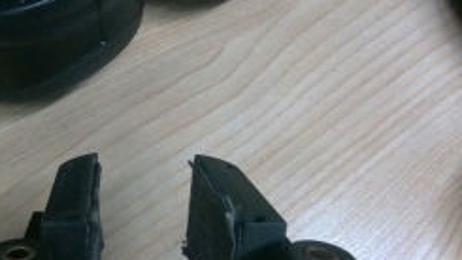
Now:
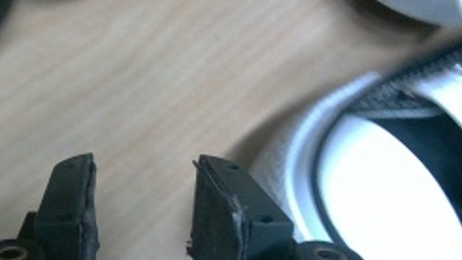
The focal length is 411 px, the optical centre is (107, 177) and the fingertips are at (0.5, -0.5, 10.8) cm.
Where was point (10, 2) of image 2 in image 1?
[141, 19]
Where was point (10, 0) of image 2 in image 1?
[141, 17]
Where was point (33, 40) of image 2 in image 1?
[145, 56]
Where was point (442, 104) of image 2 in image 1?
out of view
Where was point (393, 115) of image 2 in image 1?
out of view
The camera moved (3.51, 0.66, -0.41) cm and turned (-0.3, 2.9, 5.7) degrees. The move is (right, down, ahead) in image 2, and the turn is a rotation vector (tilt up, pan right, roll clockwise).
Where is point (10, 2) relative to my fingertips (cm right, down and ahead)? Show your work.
Same point in image 1: (141, 19)
Lens distortion: small
With the camera's turn undone = (141, 19) rotated by (0.3, -2.9, -5.7) degrees = (104, 15)
Parallax in x = 104 - 10 = 94 px
Pixels from centre = 104 - 107 = -3 px
Depth = (focal length × move right - pixels from centre × move ahead) / parallax = (411 × 3.51 - (-3) × (-0.41)) / 94 = (1442.61 - 1.23) / 94 = 1441.38 / 94 = 15.3 cm
Right of the camera = (x - centre x) × depth / focal length = (10 - 107) × 15.3 / 411 = -3.6 cm
Down from the camera = (y - centre y) × depth / focal length = (2 - 177) × 15.3 / 411 = -6.5 cm
Offset = (right, down, depth) - fingertips = (-3.6, -6.5, 15.3) - (0.5, -0.5, 10.8) = (-4.1, -6.0, 4.5) cm
Would the fingertips close on that exact spot? no
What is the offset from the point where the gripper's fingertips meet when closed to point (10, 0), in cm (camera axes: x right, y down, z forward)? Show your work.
Same point in image 1: (141, 17)
Lens distortion: small
With the camera's turn undone = (141, 17) rotated by (0.3, -2.9, -5.7) degrees = (104, 13)
Parallax in x = 104 - 10 = 94 px
Pixels from centre = 104 - 107 = -3 px
Depth = (focal length × move right - pixels from centre × move ahead) / parallax = (411 × 3.51 - (-3) × (-0.41)) / 94 = (1442.61 - 1.23) / 94 = 1441.38 / 94 = 15.3 cm
Right of the camera = (x - centre x) × depth / focal length = (10 - 107) × 15.3 / 411 = -3.6 cm
Down from the camera = (y - centre y) × depth / focal length = (0 - 177) × 15.3 / 411 = -6.6 cm
Offset = (right, down, depth) - fingertips = (-3.6, -6.6, 15.3) - (0.5, -0.5, 10.8) = (-4.1, -6.1, 4.5) cm
Would the fingertips close on that exact spot? no
